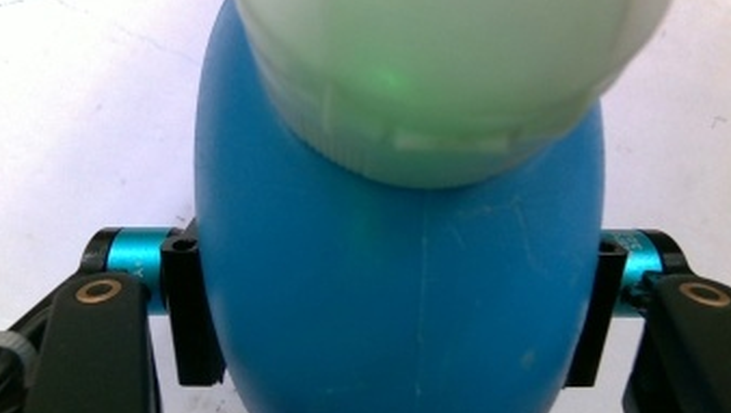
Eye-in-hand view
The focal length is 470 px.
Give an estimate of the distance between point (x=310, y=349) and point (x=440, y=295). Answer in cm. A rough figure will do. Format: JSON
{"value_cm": 2}

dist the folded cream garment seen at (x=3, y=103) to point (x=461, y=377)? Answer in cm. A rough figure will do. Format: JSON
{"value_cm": null}

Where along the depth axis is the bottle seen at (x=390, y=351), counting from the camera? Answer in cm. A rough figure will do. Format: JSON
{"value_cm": 7}

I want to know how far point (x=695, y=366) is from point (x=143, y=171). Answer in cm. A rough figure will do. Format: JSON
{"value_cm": 22}

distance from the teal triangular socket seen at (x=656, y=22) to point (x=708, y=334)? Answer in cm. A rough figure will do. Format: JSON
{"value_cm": null}

